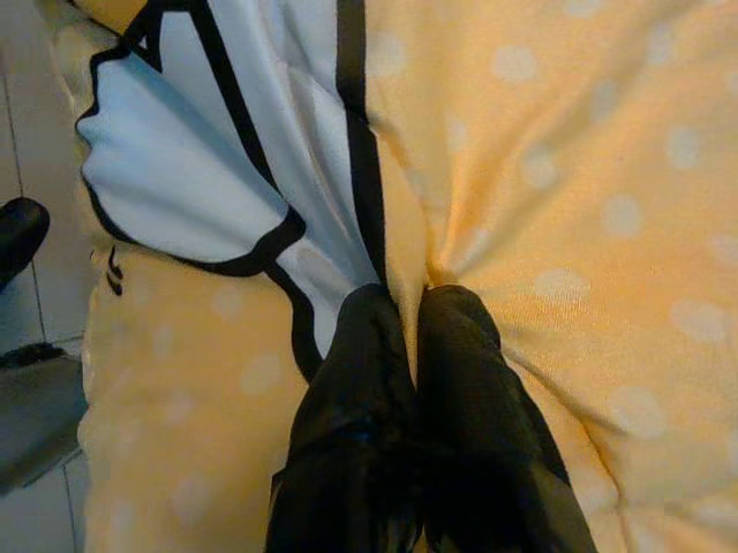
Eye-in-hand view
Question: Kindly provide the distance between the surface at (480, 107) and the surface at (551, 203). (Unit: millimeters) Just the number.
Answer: 26

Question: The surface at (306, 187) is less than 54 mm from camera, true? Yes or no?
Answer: No.

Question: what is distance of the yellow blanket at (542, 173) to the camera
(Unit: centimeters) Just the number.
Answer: 10.2

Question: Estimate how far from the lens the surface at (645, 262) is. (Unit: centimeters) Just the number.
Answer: 10.2

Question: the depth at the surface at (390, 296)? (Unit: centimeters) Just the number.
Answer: 8.3

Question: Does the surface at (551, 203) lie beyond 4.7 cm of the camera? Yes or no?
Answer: Yes.

